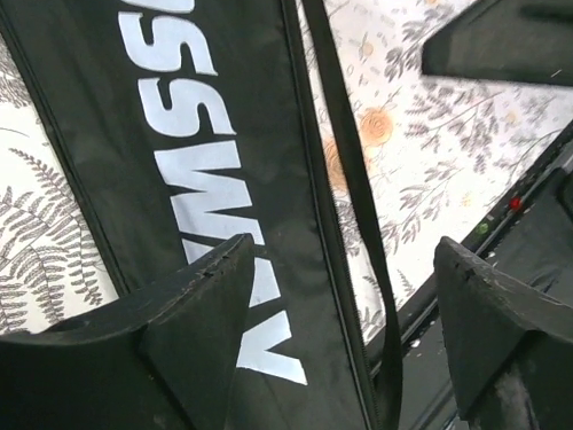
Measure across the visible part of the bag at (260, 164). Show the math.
Actual span ≈ 18.6 cm
Edge pixels: (82, 212), (358, 138)
Span in the image = √((358 - 82)² + (212 - 138)²) = 286 px
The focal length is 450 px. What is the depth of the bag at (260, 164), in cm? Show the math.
Depth = focal length × actual span / span in the image = 450 × 18.6 / 286 = 29.3 cm
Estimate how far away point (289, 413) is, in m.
0.256
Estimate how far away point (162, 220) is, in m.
0.264
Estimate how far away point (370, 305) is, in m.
0.318
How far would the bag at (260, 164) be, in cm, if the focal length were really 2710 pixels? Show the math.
Depth = focal length × actual span / span in the image = 2710 × 18.6 / 286 = 176.2 cm
